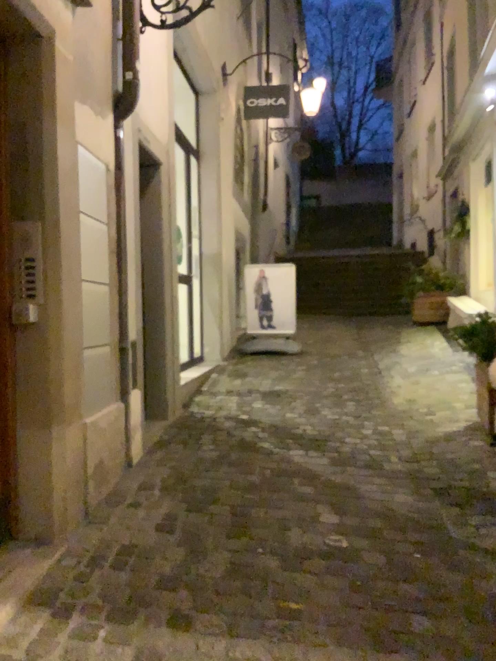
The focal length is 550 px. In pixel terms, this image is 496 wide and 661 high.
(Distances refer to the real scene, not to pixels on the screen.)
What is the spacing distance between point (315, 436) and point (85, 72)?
2.59 m

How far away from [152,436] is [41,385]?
1517mm

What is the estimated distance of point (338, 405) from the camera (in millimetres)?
4555

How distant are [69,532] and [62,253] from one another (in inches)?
47.1

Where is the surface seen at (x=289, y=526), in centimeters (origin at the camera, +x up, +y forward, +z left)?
(-92, 251, -19)

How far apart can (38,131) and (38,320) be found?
783 mm

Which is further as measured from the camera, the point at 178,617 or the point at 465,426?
the point at 465,426

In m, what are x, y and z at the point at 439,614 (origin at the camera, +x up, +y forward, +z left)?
(-1.01, 1.93, -0.67)

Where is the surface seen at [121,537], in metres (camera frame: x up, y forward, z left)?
(-0.92, 2.38, 0.54)

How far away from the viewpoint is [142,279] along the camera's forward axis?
3.83m

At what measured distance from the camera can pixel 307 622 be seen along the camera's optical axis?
6.12ft

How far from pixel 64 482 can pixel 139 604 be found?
2.16 feet

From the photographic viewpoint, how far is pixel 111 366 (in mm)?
2965

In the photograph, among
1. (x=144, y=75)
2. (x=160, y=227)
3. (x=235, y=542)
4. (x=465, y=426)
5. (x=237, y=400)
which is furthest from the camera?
(x=237, y=400)

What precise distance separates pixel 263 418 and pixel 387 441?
0.96m

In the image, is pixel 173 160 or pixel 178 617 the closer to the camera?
pixel 178 617

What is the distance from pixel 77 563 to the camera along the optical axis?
219cm

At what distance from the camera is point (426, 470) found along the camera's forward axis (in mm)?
3184

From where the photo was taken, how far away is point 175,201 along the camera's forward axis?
4738 millimetres

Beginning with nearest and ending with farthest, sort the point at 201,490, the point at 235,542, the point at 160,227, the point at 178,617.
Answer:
the point at 178,617 < the point at 235,542 < the point at 201,490 < the point at 160,227

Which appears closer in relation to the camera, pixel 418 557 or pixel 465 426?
pixel 418 557

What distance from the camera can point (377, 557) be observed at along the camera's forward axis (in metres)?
2.27

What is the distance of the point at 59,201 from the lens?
2348mm
